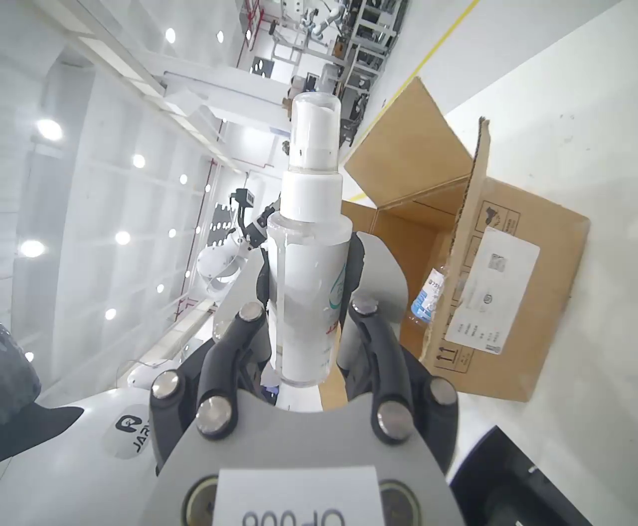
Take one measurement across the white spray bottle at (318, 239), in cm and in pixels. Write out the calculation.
Physical size ≈ 3.5 cm
Opposite edges: (268, 239), (349, 239)
Size in the image = 349 - 268 = 81 px
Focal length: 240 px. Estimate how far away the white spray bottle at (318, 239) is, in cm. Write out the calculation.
Distance from the camera = focal length * physical size / size in the image = 240 * 3.5 / 81 = 10.4 cm
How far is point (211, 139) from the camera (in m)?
6.11
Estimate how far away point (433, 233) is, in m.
0.52
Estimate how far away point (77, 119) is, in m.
3.13
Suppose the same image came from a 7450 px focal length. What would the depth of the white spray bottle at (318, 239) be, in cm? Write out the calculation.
Distance from the camera = focal length * physical size / size in the image = 7450 * 3.5 / 81 = 321.9 cm
